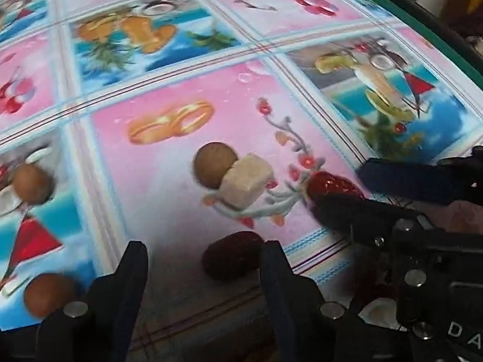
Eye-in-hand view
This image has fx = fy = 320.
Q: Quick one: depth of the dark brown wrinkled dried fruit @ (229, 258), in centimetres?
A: approximately 13.7 centimetres
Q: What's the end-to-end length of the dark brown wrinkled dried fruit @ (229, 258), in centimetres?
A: approximately 2.9 centimetres
